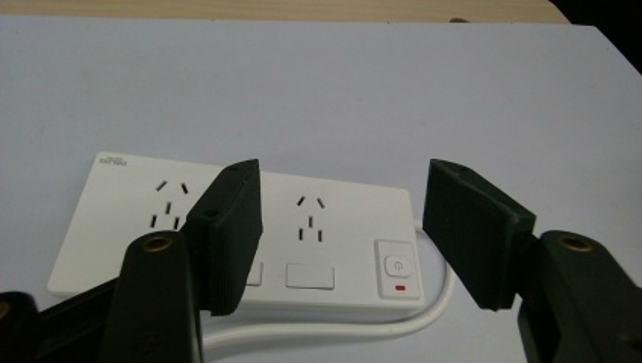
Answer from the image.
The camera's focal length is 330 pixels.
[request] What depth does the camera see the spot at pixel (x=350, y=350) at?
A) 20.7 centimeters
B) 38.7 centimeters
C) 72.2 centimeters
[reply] A
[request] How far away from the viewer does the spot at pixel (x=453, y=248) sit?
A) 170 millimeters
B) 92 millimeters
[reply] B
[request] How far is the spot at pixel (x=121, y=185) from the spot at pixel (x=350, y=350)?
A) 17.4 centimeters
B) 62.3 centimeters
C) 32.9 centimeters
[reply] A
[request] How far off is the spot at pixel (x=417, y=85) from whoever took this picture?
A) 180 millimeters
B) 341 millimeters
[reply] B
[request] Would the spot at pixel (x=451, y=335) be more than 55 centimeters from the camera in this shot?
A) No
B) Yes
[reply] A
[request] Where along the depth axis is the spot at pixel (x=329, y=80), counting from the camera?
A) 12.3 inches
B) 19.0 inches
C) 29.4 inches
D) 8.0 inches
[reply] A
